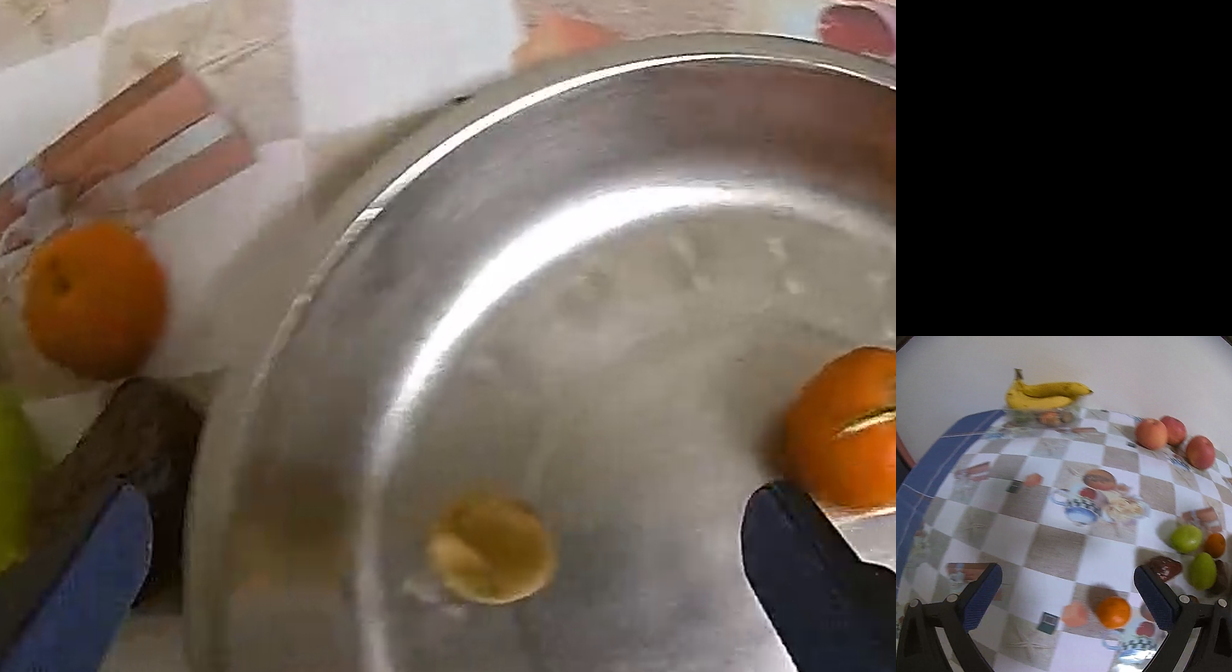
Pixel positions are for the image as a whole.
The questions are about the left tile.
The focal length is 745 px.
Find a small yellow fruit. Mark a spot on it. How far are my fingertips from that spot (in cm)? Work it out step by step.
Where the fingertips would meet: at (446, 484), depth ≈ 12.9 cm
Small yellow fruit: at (492, 547), depth ≈ 13.9 cm
Forward = object depth - fingertip depth = 13.9 - 12.9 = 1.0 cm
Right of the fingertips ≈ 0.9 cm
Down from the fingertips ≈ 1.6 cm
Total distance = √(forward² + right² + down²) = √(1.0² + 0.9² + 1.6²) = 2.1 cm
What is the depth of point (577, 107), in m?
0.17
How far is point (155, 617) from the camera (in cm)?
16.0
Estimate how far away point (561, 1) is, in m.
0.20
